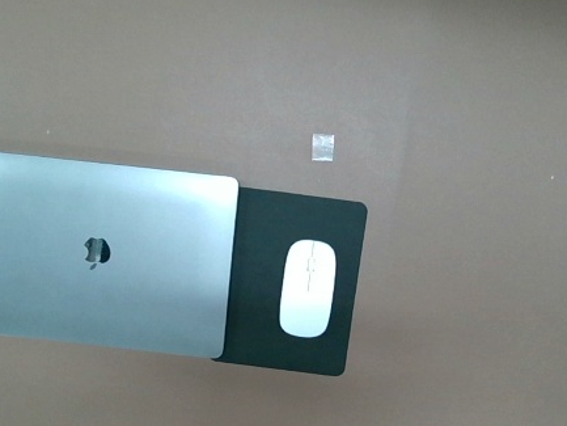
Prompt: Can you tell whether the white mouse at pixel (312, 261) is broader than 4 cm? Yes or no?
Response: yes

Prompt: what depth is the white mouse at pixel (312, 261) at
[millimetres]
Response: 590 mm

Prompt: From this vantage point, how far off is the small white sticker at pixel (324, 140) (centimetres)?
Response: 57.6 cm

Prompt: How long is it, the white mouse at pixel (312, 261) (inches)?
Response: 4.5 in

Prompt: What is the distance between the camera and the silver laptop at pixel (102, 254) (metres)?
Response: 0.581 m

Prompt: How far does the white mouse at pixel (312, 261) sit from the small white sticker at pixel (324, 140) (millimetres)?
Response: 138 mm

